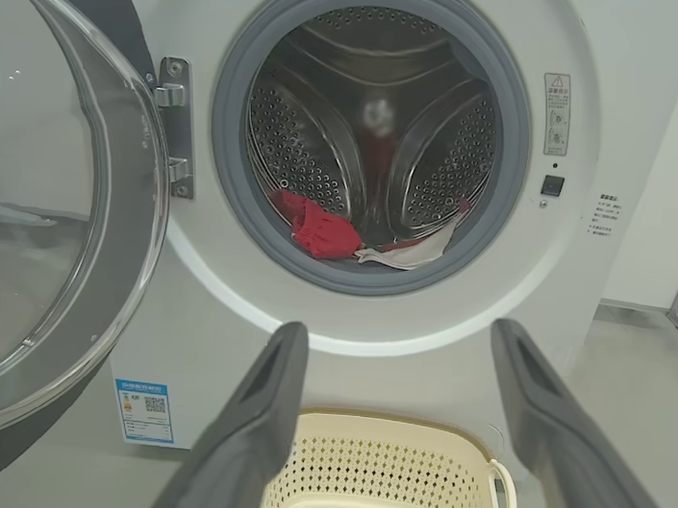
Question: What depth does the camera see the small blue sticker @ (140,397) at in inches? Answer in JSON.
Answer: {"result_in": 23.1}

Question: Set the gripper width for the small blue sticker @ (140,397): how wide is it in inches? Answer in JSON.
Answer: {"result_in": 2.6}

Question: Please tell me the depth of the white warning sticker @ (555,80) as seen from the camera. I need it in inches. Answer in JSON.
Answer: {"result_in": 17.6}

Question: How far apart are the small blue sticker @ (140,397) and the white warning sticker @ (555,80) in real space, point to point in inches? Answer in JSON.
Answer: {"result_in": 23.5}

